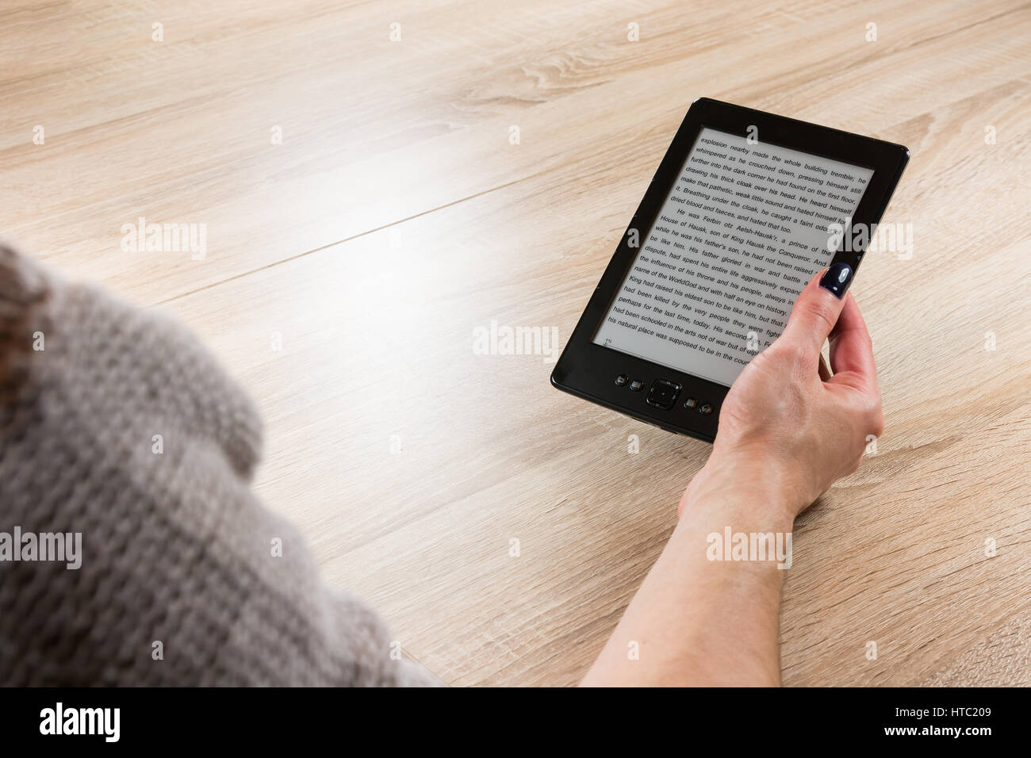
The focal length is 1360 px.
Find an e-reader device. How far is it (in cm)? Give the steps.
Location: (722, 259)
Opposite edges: (598, 401), (836, 129)
Span in pixels = √((836 − 598)² + (401 − 129)²) = 361 px
Physical span ≈ 16.9 cm
Depth = focal length × physical span / span in pixels = 1360 × 16.9 / 361 = 63.7 cm
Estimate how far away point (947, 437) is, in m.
0.62
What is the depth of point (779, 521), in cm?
57.4
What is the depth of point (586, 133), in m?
0.80
